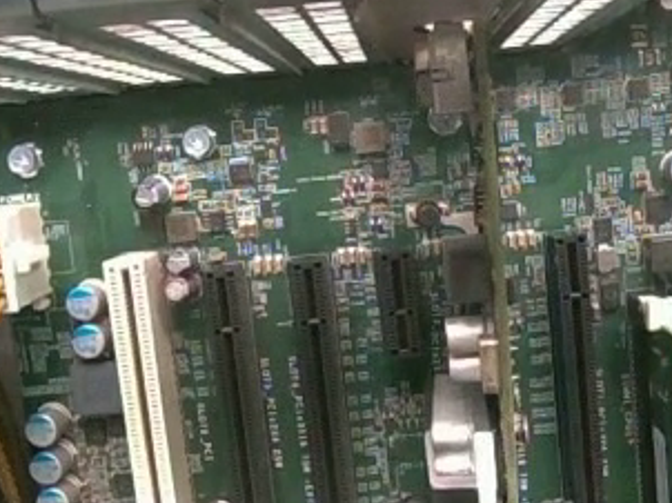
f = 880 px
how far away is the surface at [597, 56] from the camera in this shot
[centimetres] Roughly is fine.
21 centimetres, roughly.
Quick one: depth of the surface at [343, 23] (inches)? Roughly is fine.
Around 5 inches.
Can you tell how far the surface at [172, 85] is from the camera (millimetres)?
215 millimetres, roughly.
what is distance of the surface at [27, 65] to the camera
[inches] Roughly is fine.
The depth is 6 inches.
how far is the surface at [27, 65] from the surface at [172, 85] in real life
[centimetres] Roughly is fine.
Roughly 6 centimetres.
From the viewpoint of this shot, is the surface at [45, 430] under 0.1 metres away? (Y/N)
N.
